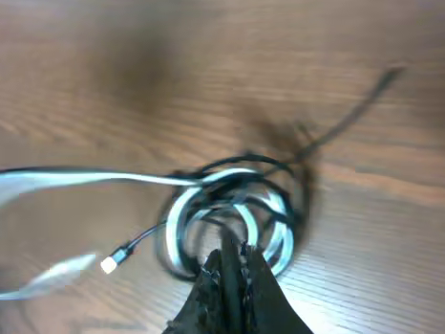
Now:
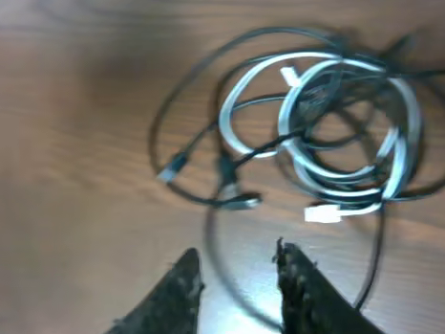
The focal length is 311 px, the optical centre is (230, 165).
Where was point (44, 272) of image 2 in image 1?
[57, 219]
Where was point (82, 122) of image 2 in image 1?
[102, 84]
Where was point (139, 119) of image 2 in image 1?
[156, 83]
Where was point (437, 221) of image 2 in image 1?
[413, 178]
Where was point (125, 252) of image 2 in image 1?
[134, 201]
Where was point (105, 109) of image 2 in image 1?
[124, 73]
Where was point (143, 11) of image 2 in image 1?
out of view
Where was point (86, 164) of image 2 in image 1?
[103, 122]
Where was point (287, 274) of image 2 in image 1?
on the gripper
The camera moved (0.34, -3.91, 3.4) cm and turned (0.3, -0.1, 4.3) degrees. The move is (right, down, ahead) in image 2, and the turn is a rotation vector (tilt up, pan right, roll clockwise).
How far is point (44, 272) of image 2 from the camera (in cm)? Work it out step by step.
Same point in image 1: (57, 219)
Lens distortion: small
Corrected for the turn = (57, 219) rotated by (-0.3, 0.1, -4.3) degrees = (62, 233)
Shift in y = 233 - 272 = -39 px
Pixels from centre = 233 - 165 = 68 px
Depth = (focal length * move down - pixels from centre * move ahead) / shift = (311 * (-3.91) - 68 * 3.4) / (-39) = (-1216.01 - 231.2) / (-39) = -1447.21 / (-39) = 37.1 cm
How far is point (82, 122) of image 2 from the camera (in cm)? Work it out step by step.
Same point in image 1: (102, 84)
Lens distortion: small
Corrected for the turn = (102, 84) rotated by (-0.3, 0.1, -4.3) degrees = (97, 96)
Shift in y = 96 - 122 = -26 px
Pixels from centre = 96 - 165 = -69 px
Depth = (focal length * move down - pixels from centre * move ahead) / shift = (311 * (-3.91) - (-69) * 3.4) / (-26) = (-1216.01 - (-234.6)) / (-26) = -981.41 / (-26) = 37.7 cm
